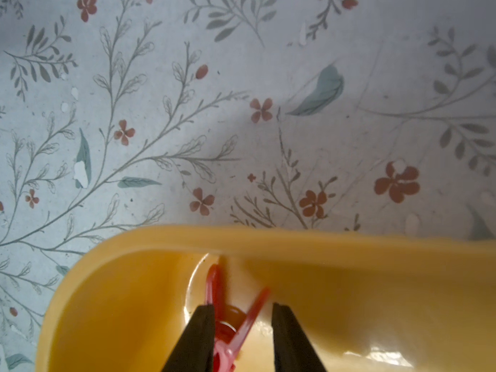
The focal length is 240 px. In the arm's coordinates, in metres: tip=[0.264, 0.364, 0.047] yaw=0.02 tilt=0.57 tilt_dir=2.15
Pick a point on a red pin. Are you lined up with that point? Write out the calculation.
Red pin: at (228, 349)
Where the gripper would land: (259, 294)
Gap right in the picture ≈ -0.013 m
Gap up in the picture ≈ -0.023 m
Picture right, in the arm's axes = (cos(yaw), sin(yaw)) = (cos(0.02), sin(0.02)) = (1.000, 0.020)
Picture up, in the arm's axes = (-sin(yaw), cos(yaw)) = (-0.020, 1.000)
Move = gap right · picture right + gap up · picture up = -0.013 · (1.000, 0.020) + (-0.023) · (-0.020, 1.000) = (-0.013, -0.023) m
New position = tip + move = (0.264, 0.364) + (-0.013, -0.023) = (0.251, 0.341) m
Length of the move = √((-0.013)² + (-0.023)²) = 0.026 m
Lined up (within 0.02 m)? 0.026 ≥ 0.02, so no
